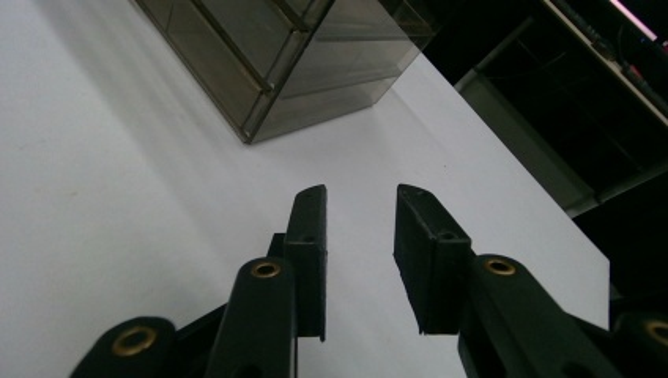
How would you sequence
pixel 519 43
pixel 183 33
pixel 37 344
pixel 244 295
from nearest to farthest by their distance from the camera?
pixel 244 295
pixel 37 344
pixel 183 33
pixel 519 43

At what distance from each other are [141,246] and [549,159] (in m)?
1.625

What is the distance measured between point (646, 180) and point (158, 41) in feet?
5.677

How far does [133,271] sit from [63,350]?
29 mm

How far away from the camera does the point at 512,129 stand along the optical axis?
1.460 meters

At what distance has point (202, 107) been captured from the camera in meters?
0.179

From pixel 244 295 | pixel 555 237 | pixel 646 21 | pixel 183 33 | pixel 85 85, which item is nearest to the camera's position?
pixel 244 295

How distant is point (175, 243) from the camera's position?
134 mm

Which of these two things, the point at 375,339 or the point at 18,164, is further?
the point at 375,339

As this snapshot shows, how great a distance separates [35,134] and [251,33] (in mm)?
93

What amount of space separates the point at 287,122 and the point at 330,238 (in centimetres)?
6.7

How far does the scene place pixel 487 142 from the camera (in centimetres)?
36.1

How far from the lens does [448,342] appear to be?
18.1 centimetres

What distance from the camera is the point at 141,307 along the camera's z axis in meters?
0.116

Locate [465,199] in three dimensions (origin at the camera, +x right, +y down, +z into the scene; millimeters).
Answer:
(105, 8, 272)

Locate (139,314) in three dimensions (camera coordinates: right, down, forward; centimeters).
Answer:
(-6.6, 4.2, 11.5)

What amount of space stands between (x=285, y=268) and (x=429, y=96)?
1.031ft

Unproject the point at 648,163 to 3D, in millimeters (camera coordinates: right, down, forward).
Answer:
(1238, -101, 1337)

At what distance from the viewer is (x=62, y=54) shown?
0.153 metres

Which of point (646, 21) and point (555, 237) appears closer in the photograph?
point (555, 237)

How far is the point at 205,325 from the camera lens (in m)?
0.063

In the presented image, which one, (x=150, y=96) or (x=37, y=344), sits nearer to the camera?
(x=37, y=344)

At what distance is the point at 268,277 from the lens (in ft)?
0.214
